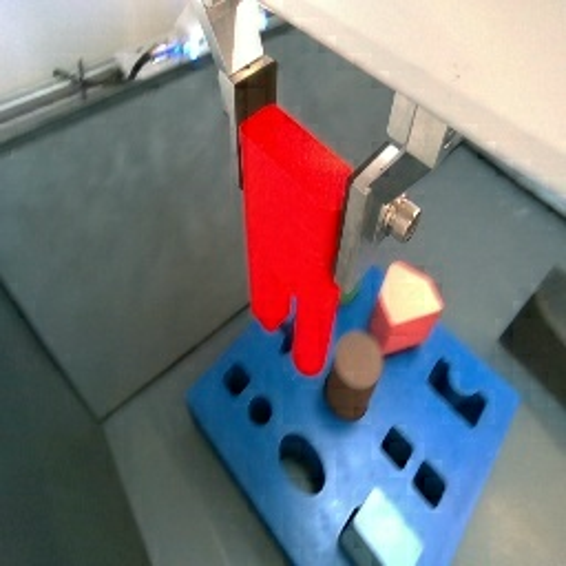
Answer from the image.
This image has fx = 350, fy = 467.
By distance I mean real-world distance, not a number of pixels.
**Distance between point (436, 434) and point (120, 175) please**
Somewhere around 35.6 cm.

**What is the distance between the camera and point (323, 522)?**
Looks like 27.5 cm.

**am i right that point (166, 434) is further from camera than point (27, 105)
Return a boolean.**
false

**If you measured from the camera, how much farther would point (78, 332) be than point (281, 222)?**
That's about 20.2 cm.

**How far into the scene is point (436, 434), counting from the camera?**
Close to 31.0 cm.

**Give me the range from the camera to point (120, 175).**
I'd estimate 34.9 cm.

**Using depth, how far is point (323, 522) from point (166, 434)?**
That's roughly 17.2 cm.

